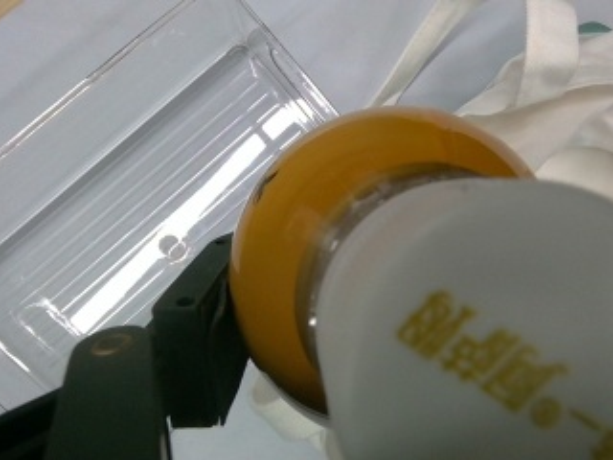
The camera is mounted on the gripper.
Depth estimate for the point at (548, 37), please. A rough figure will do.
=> ~17 centimeters
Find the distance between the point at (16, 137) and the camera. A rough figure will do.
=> ~28 centimeters
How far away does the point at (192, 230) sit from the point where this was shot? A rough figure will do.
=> ~29 centimeters
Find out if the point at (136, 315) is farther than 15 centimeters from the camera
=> yes
